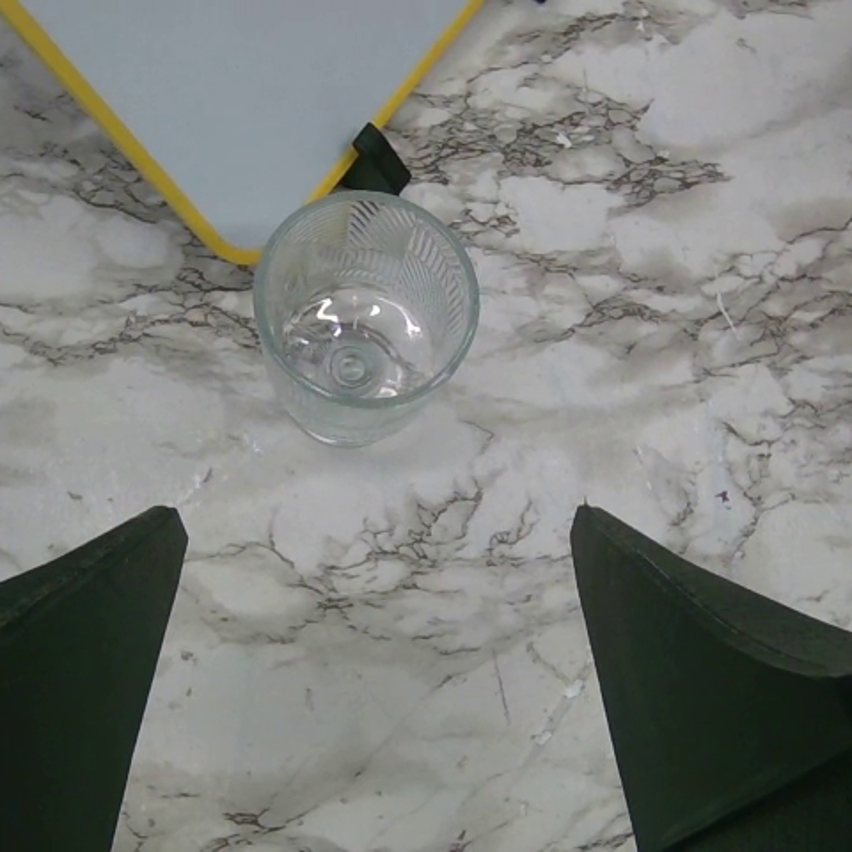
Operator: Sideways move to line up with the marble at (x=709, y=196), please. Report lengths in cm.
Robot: That's 16.4 centimeters to the right.
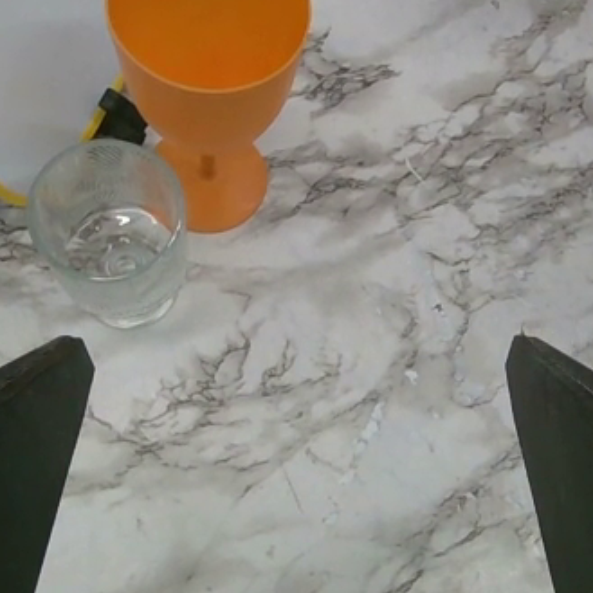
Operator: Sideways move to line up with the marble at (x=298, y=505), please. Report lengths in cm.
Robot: That's 1.1 centimeters to the left.
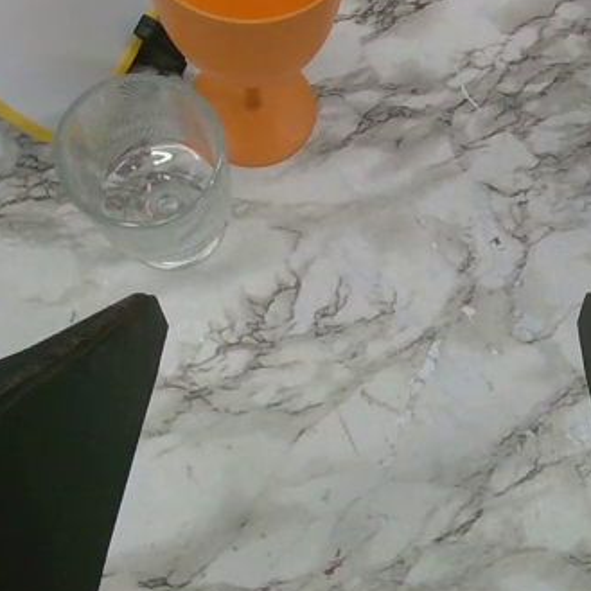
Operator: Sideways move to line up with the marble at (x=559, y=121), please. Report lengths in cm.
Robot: That's 10.9 centimeters to the right.
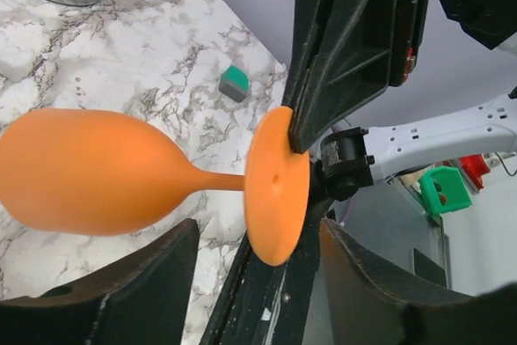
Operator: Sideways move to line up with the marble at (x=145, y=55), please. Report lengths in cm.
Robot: That's 17.0 centimeters to the left.
